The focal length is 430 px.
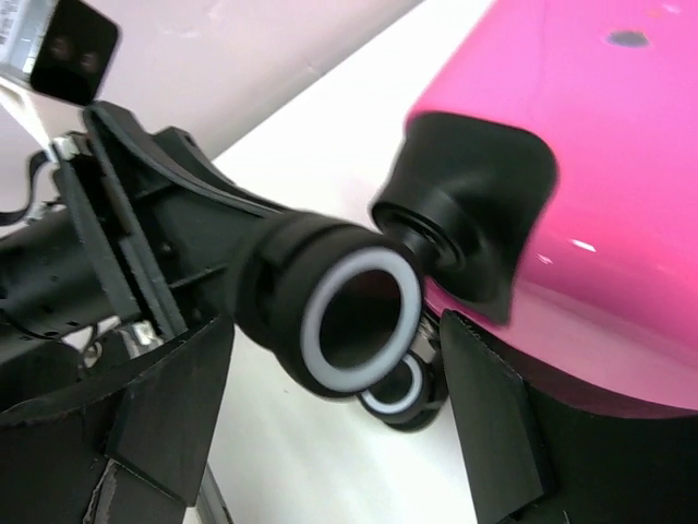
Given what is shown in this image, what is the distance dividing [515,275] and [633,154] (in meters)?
0.053

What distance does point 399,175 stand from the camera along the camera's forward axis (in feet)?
0.575

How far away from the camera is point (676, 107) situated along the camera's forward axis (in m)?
0.137

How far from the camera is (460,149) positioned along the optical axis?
0.534ft

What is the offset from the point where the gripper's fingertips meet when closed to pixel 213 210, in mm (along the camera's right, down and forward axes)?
(-51, -42, 28)

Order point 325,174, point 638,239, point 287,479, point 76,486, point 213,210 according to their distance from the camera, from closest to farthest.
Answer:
point 76,486, point 638,239, point 213,210, point 287,479, point 325,174

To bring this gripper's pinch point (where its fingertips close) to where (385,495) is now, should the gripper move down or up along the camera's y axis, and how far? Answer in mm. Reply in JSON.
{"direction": "down", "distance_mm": 151}

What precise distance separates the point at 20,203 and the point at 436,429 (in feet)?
1.820

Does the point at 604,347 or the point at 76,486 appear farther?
the point at 604,347

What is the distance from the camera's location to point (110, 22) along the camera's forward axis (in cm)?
19.3

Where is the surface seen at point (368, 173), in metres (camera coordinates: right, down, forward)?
(0.018, -0.100, 0.468)

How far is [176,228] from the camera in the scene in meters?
0.177

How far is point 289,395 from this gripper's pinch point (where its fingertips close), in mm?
252

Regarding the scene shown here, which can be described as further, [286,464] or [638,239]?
[286,464]

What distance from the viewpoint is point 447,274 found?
0.631 ft

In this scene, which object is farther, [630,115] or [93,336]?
[93,336]

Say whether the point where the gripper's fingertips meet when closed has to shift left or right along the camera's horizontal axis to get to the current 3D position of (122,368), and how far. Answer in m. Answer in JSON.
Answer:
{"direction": "left", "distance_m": 0.046}

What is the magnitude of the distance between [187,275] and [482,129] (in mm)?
130

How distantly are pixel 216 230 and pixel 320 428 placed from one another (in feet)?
0.771

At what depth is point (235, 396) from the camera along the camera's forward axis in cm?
39.4

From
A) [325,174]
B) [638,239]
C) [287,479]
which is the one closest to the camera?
[638,239]

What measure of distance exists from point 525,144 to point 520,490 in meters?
0.113

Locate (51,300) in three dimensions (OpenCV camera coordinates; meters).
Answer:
(-0.139, 0.017, 0.198)

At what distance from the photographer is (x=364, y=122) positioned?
1.662 feet

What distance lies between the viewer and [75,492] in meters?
0.066

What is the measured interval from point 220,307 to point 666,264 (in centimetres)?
15.5

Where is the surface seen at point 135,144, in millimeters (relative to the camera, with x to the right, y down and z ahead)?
(-84, -47, 168)
